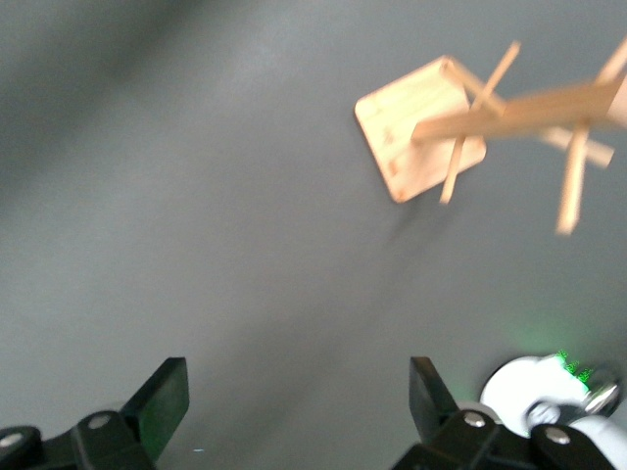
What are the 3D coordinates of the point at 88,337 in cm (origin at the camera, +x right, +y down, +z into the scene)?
(-33.4, 14.8, 55.1)

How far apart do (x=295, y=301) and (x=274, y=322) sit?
4.7 centimetres

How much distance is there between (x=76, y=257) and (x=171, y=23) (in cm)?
34.2

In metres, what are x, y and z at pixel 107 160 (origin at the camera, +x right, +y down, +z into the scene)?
(-0.282, -0.103, 0.507)

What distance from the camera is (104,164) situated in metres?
0.508

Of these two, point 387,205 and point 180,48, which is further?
point 387,205

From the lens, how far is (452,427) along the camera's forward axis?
0.102m

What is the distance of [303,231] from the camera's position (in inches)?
22.30

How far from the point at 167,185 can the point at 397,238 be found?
0.348m

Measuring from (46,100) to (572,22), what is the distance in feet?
2.462

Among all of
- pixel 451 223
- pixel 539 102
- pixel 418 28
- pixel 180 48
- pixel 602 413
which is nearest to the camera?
pixel 539 102

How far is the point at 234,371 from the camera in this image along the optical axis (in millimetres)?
595

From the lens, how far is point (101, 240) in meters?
0.527

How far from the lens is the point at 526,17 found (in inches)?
21.74

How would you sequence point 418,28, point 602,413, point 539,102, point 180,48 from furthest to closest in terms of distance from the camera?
point 602,413
point 418,28
point 180,48
point 539,102

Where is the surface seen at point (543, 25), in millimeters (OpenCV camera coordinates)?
(337, -313, 558)

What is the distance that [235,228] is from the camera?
55.1 cm

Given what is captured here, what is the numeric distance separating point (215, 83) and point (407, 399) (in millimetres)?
587

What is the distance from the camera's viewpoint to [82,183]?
50.9 centimetres

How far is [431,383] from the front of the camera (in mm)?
126

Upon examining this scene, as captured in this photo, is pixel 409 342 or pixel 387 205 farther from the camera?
pixel 409 342

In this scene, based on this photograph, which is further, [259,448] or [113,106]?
[259,448]

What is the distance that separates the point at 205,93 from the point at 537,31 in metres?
0.494
